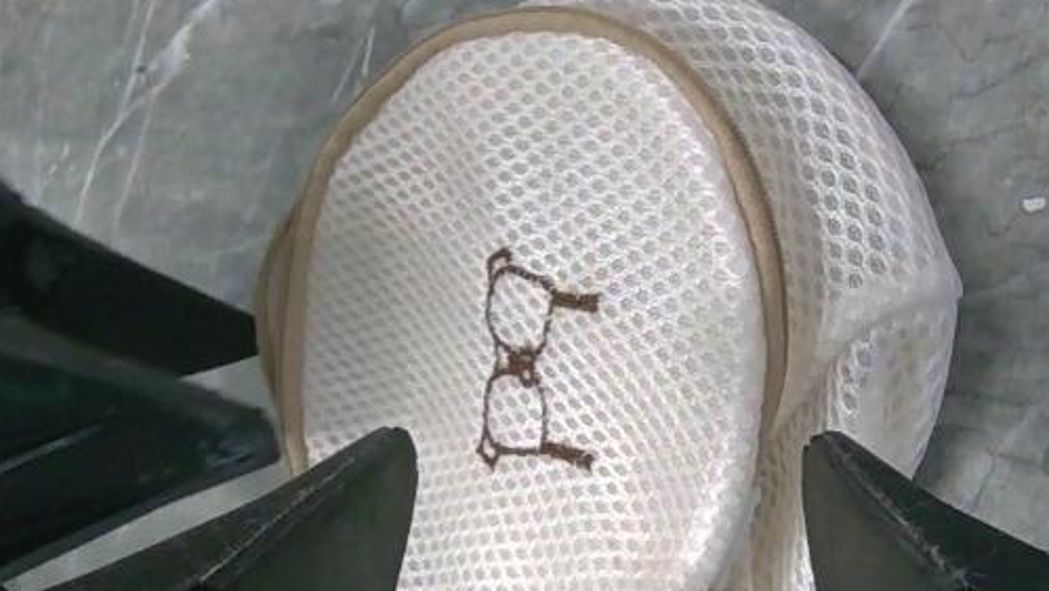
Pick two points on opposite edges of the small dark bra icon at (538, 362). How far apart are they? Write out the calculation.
True size ≈ 4.4 cm
Edge pixels: (536, 454), (540, 275)
Apparent size = √((540 − 536)² + (454 − 275)²) = 179 px
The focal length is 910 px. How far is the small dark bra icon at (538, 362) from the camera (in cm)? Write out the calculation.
Distance = focal length × true size ÷ apparent size = 910 × 4.4 ÷ 179 = 22.4 cm
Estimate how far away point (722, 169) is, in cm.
18.7
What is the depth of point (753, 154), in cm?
18.8
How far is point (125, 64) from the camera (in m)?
0.38
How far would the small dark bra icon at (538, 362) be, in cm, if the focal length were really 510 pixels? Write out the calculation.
Distance = focal length × true size ÷ apparent size = 510 × 4.4 ÷ 179 = 12.5 cm
